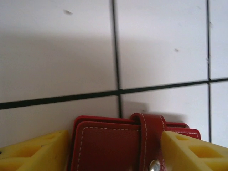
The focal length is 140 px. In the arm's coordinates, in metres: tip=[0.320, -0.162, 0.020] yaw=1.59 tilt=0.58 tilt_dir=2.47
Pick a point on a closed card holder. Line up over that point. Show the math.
Closed card holder: pixel (106, 149)
Where the gripper would land: (115, 137)
Error right in the picture ≈ -0.008 m
Error up in the picture ≈ -0.005 m
Picture right, in the arm's axes = (cos(yaw), sin(yaw)) = (cos(1.59), sin(1.59)) = (-0.019, 1.000)
Picture up, in the arm's axes = (-sin(yaw), cos(yaw)) = (-1.000, -0.019)
Move = error right × picture right + error up × picture up = -0.008 × (-0.019, 1.000) + (-0.005) × (-1.000, -0.019) = (0.005, -0.008) m
Target = tip + move = (0.320, -0.162) + (0.005, -0.008) = (0.325, -0.170) m
Length of the move = √(0.005² + (-0.008)²) = 0.009 m
Lined up before the move (within 0.02 m)? 0.009 < 0.02, so yes
